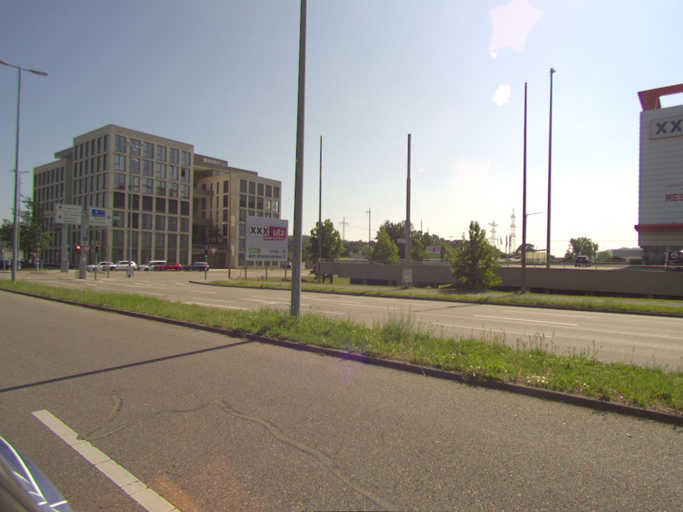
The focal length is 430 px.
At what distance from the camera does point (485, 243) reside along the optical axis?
24723 mm

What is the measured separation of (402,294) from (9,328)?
54.9 feet

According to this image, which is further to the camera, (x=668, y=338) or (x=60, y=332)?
(x=60, y=332)

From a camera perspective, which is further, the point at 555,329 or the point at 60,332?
the point at 555,329

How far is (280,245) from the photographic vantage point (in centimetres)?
4405

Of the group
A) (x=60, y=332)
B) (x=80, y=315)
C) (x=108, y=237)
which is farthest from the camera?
(x=108, y=237)

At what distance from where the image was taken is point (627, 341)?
8.34 metres

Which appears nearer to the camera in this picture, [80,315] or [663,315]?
[80,315]

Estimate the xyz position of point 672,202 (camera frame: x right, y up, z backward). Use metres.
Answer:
(51.42, 8.18, -63.82)

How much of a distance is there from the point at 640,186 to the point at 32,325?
80030 millimetres

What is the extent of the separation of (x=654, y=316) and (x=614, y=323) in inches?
156

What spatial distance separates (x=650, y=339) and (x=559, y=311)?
23.8ft

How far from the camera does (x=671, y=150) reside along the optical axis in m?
64.0

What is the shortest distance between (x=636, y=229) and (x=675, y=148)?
14.3m

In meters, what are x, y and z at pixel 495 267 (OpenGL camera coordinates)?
(9.14, -0.66, -24.87)

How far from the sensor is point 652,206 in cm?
6539

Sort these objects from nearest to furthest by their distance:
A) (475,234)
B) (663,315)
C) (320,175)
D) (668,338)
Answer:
(668,338) → (663,315) → (475,234) → (320,175)

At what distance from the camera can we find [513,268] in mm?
28318

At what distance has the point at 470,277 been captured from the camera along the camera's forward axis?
25.3 m

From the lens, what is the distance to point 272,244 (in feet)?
142

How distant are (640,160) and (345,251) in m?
50.7

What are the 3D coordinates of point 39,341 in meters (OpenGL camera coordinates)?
(-5.54, -1.53, -8.11)

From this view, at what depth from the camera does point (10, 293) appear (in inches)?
823
